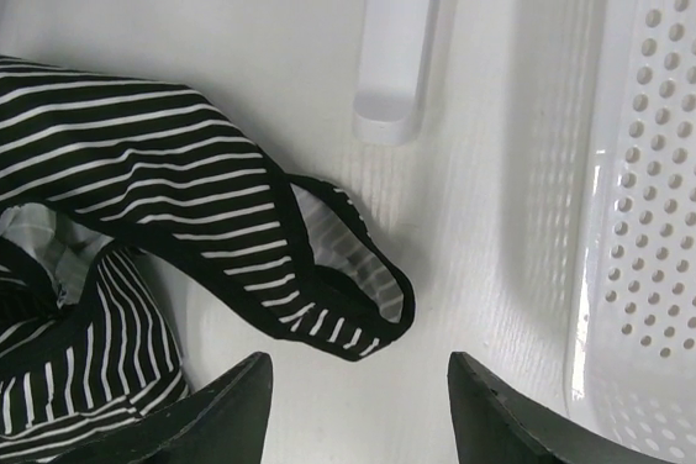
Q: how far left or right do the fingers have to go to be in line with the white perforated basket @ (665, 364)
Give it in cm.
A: 16.5 cm right, approximately.
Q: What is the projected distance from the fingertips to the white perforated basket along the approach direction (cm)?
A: 5.8 cm forward.
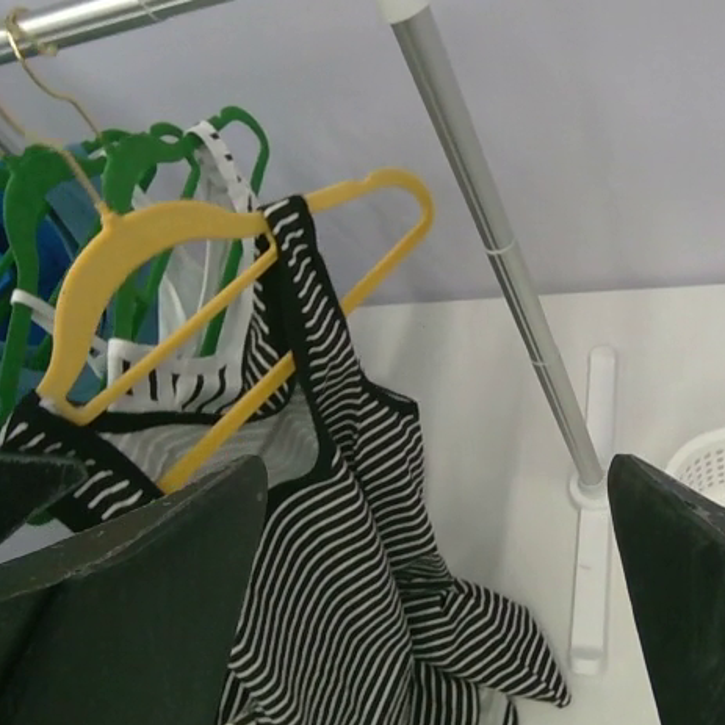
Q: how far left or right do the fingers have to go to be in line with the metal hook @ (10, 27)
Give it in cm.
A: 22.8 cm left, approximately.
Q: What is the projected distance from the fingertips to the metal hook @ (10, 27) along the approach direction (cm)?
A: 26.9 cm forward.
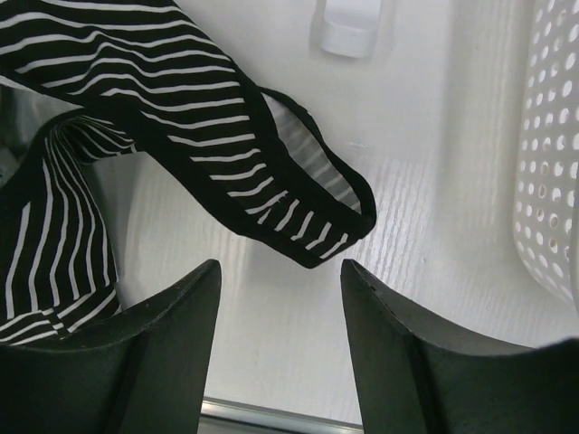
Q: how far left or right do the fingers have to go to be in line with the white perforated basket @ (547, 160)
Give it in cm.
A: 12.2 cm right, approximately.
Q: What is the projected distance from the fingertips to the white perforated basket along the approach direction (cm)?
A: 4.3 cm forward.
